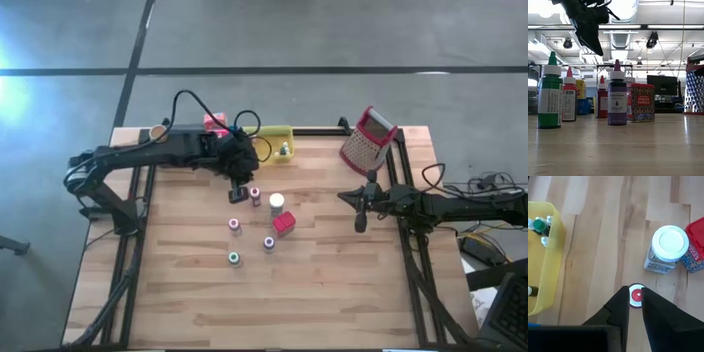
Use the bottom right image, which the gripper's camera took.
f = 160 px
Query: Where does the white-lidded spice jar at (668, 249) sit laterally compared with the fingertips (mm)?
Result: Roughly 47 mm to the right for the white-lidded spice jar at (668, 249).
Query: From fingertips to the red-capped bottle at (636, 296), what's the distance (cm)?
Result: Looks like 7.9 cm.
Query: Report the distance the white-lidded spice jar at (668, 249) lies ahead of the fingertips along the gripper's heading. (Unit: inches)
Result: Close to 3.6 in.
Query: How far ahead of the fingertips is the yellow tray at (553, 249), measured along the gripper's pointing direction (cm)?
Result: Roughly 16.7 cm.
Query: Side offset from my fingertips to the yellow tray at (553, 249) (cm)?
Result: 12.6 cm to the left, more or less.
